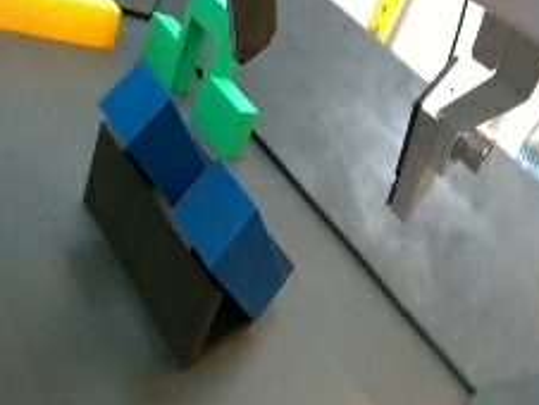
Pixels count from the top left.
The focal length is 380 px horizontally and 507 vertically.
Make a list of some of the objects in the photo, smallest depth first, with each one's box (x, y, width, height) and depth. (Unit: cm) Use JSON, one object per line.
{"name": "blue plastic block", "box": [174, 162, 112, 157], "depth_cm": 17.0}
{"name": "blue plastic block", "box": [100, 64, 107, 141], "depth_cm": 19.3}
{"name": "green plastic block", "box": [193, 76, 65, 84], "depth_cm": 39.0}

